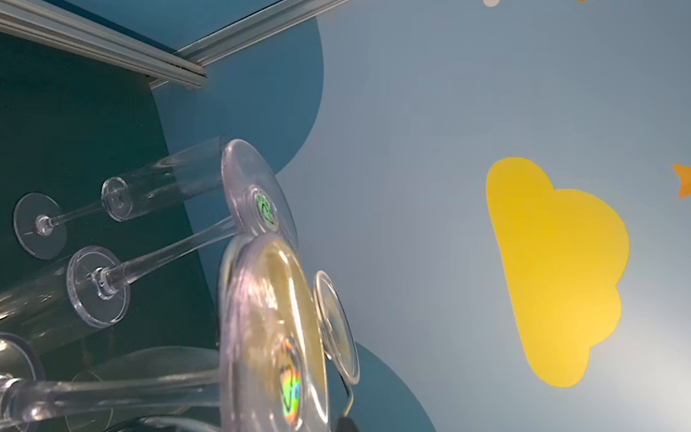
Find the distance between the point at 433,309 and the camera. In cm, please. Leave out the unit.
78.7
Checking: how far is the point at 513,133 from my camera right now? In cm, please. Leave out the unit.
73.0
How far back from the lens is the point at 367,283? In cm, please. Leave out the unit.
79.1
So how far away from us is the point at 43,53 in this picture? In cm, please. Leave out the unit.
46.7
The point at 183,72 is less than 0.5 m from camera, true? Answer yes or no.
No.
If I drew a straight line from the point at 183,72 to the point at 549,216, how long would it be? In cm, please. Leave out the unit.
63.1
